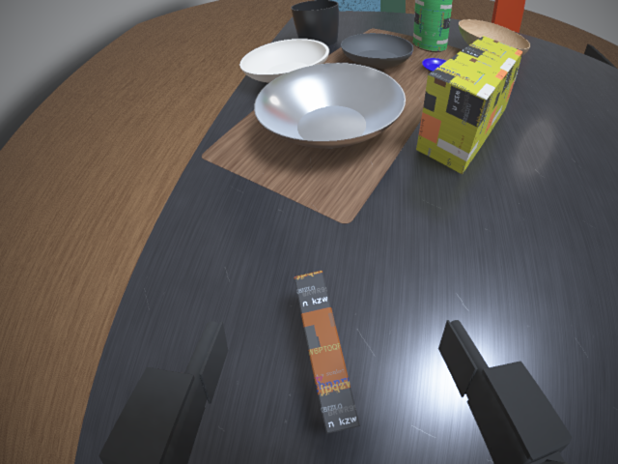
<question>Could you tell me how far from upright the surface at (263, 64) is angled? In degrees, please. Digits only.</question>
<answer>55</answer>
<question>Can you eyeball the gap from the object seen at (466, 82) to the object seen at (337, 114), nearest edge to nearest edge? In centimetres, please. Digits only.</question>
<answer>2</answer>
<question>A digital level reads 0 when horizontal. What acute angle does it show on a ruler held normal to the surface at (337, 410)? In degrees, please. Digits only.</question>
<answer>90</answer>
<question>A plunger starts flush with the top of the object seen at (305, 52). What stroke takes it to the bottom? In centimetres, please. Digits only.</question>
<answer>3</answer>
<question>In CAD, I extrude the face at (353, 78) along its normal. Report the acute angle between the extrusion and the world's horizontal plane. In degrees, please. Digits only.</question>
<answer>42</answer>
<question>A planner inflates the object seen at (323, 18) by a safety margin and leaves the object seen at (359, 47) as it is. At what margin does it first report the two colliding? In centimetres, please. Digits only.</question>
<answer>5</answer>
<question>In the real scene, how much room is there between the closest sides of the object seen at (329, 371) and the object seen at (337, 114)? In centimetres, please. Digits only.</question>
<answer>12</answer>
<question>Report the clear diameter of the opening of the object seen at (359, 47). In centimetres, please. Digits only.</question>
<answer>12</answer>
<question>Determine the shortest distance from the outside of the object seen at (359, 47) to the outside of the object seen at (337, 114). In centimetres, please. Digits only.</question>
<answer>6</answer>
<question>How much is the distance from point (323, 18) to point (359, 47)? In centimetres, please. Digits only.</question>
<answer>8</answer>
